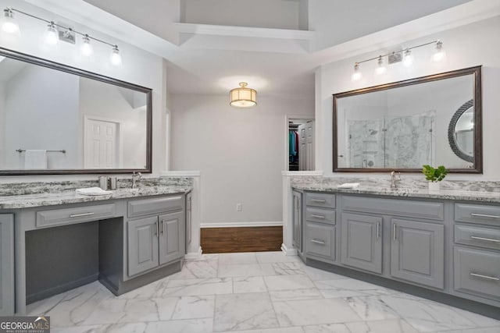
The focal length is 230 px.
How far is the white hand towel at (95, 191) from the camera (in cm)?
188.3
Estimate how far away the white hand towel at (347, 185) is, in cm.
237.9
